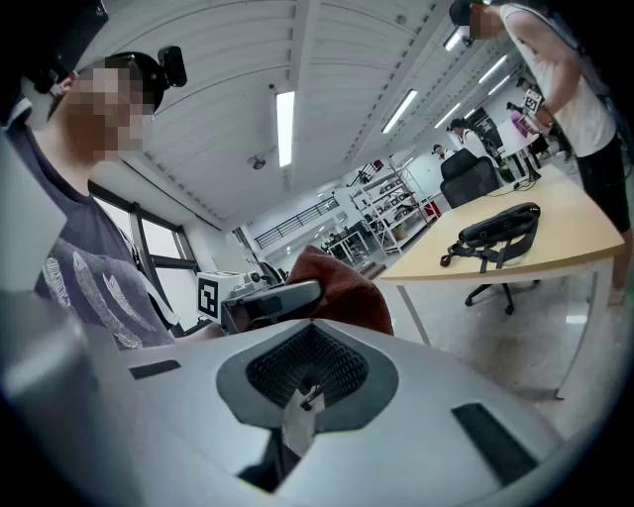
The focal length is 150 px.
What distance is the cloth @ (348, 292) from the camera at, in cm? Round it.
About 17 cm from the camera.
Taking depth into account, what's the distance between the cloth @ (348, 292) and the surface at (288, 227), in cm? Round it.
About 422 cm, straight-line.
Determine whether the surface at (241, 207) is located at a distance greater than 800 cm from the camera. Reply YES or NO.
NO
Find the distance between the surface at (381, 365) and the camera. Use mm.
Estimated at 52 mm.
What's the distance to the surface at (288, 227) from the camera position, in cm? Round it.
The depth is 426 cm.
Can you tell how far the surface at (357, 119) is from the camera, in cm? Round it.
That's 235 cm.
